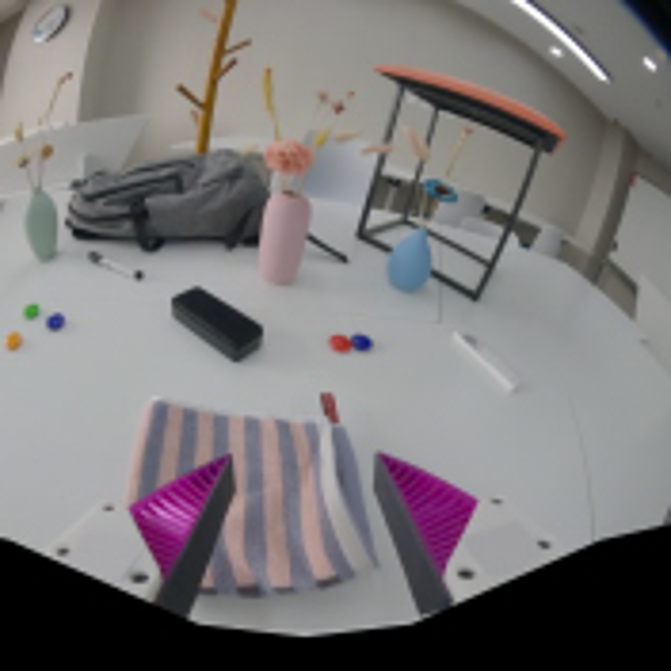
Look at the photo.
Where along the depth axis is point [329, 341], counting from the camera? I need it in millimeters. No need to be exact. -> 458 mm
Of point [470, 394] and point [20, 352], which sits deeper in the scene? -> point [470, 394]
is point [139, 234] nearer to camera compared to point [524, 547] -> no
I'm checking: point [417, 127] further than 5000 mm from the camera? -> no
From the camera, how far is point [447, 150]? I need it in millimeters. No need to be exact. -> 2541 mm
